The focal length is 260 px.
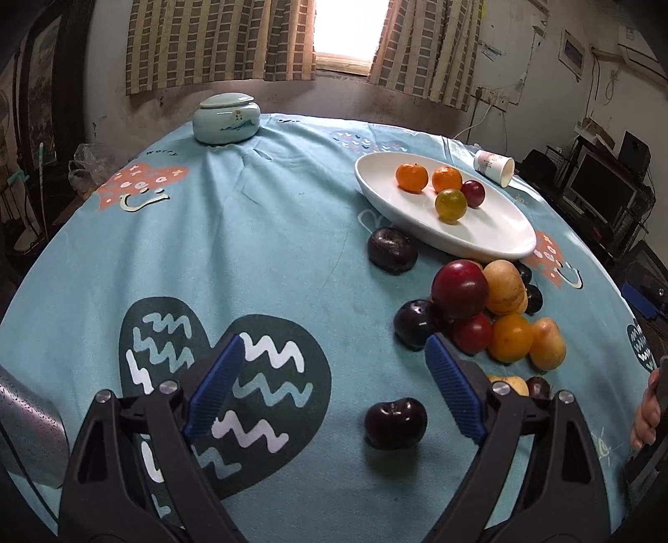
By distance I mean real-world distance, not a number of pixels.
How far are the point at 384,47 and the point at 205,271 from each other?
3.361 feet

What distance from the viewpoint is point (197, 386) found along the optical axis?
0.231 feet

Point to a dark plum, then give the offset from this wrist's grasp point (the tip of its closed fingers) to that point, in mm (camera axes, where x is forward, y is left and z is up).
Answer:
(395,422), offset (-24, -31, -43)

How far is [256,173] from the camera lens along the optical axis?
320 mm

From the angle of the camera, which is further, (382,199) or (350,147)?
(350,147)

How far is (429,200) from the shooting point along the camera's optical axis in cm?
32.4

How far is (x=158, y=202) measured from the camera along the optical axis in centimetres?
24.3

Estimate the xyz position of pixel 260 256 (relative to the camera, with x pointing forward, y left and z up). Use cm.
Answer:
(20.8, 6.1, 0.7)

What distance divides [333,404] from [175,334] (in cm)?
11.0

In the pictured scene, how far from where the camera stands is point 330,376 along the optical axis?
14.3 cm

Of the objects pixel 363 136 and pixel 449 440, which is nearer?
pixel 449 440

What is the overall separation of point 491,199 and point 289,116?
502 mm

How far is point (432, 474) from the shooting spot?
3.91 inches

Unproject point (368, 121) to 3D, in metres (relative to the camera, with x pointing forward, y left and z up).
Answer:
(1.018, -0.154, 0.638)

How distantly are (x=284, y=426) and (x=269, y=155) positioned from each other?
0.369 m

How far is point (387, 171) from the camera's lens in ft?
1.160

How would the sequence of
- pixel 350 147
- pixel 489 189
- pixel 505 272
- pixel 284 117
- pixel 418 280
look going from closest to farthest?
pixel 505 272
pixel 418 280
pixel 489 189
pixel 350 147
pixel 284 117

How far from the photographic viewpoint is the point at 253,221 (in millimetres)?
242
